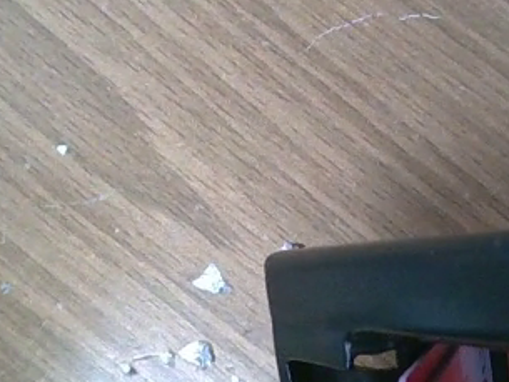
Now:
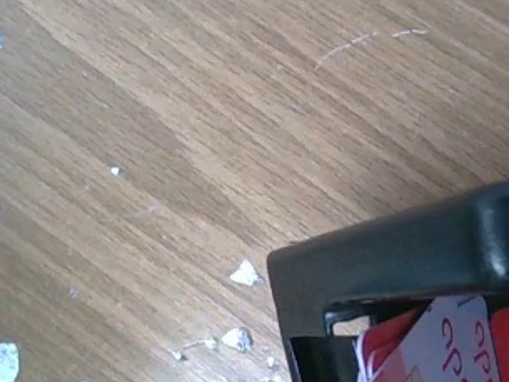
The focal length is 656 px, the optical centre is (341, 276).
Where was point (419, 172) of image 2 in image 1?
[420, 178]
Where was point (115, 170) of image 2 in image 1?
[63, 149]
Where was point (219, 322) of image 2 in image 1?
[177, 333]
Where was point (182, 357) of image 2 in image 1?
[131, 370]
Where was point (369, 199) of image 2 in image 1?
[360, 204]
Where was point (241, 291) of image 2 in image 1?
[204, 299]
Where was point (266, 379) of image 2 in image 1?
out of view
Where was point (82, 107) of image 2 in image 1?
[26, 71]
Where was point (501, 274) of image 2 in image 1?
moved
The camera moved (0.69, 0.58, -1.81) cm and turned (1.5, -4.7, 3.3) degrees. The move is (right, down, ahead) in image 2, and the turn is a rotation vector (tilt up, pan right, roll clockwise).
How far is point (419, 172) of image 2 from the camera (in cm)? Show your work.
In image 1: (420, 178)
Lens distortion: small
With the camera's turn undone = (420, 178) rotated by (-1.5, 4.7, -3.3) degrees = (469, 188)
Shift in x = 469 - 419 = 50 px
Pixels from centre = 469 - 341 = 128 px
Depth = (focal length * move right - pixels from centre * move ahead) / shift = (656 * 0.69 - 128 * (-1.81)) / 50 = (452.64 - (-231.68)) / 50 = 684.32 / 50 = 13.7 cm
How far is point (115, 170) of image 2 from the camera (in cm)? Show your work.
In image 1: (63, 149)
Lens distortion: small
With the camera's turn undone = (63, 149) rotated by (-1.5, 4.7, -3.3) degrees = (119, 184)
Shift in y = 184 - 170 = 14 px
Pixels from centre = 184 - 276 = -92 px
Depth = (focal length * move down - pixels from centre * move ahead) / shift = (656 * 0.58 - (-92) * (-1.81)) / 14 = (380.48 - 166.52) / 14 = 213.96 / 14 = 15.3 cm
